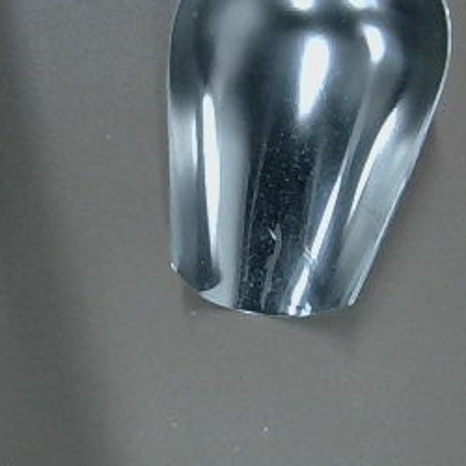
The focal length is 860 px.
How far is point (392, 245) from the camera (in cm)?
33.7
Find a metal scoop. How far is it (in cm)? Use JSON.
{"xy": [306, 148], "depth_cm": 31.4}
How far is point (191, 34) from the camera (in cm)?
31.5
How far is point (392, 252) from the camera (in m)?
0.337
